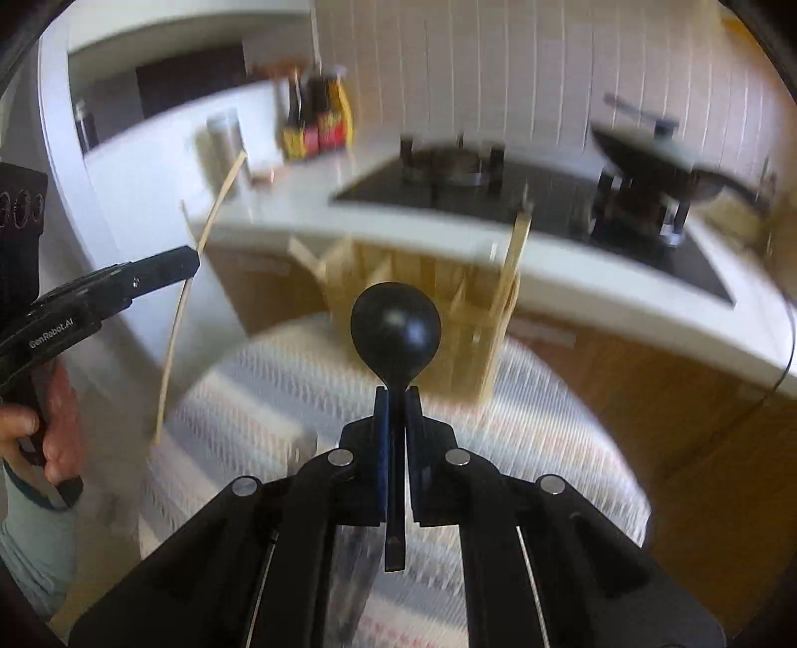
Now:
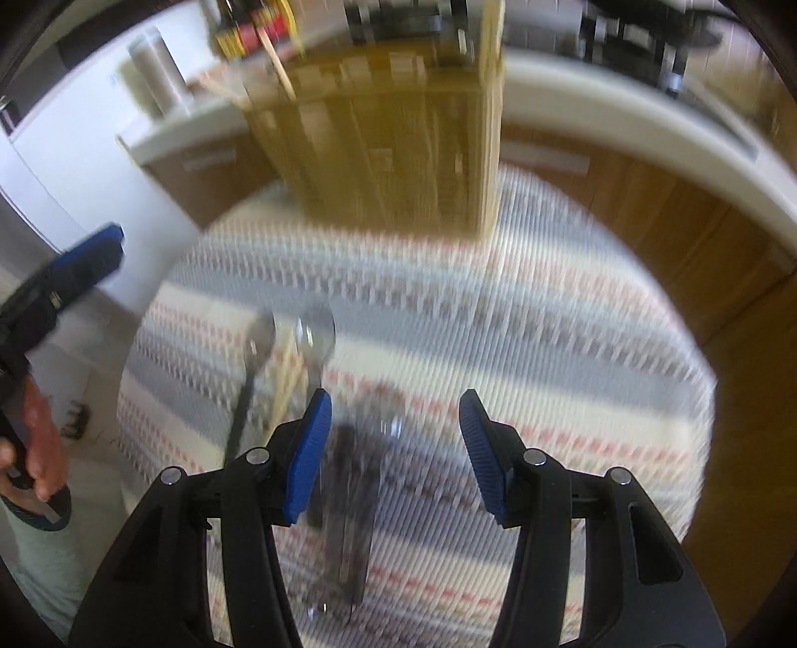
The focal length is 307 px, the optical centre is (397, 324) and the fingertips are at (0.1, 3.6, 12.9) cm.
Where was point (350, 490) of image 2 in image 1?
[357, 565]
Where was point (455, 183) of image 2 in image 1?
[469, 357]
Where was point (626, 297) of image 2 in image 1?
[581, 454]
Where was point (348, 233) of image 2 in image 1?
[380, 381]
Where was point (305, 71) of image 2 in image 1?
[370, 246]
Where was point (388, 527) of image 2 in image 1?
[380, 592]
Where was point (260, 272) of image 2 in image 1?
[305, 395]
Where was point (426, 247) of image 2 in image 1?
[436, 405]
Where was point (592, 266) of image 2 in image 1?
[558, 429]
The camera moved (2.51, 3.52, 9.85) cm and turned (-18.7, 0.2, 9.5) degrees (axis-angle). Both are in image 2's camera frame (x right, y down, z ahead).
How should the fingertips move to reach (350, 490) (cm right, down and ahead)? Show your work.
Same point in image 1: (357, 565)
Lens distortion: too large to triangulate
Depth by eye: about 18.5 cm
Right of the camera: about -3.2 cm
Down from the camera: about 11.3 cm
From the fingertips = (right, down, depth) - fingertips = (-3.2, 11.3, 18.5) - (0.1, 3.6, 12.9) = (-3.3, 7.7, 5.6) cm
Would closing now pinch that exact spot? no
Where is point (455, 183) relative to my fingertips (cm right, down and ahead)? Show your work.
Same point in image 1: (469, 357)
Lens distortion: too large to triangulate
Depth by eye: about 19.1 cm
Right of the camera: about 3.9 cm
Down from the camera: about -9.6 cm
From the fingertips = (right, down, depth) - fingertips = (3.9, -9.6, 19.1) - (0.1, 3.6, 12.9) = (3.8, -13.2, 6.2) cm
Would closing now pinch that exact spot? no
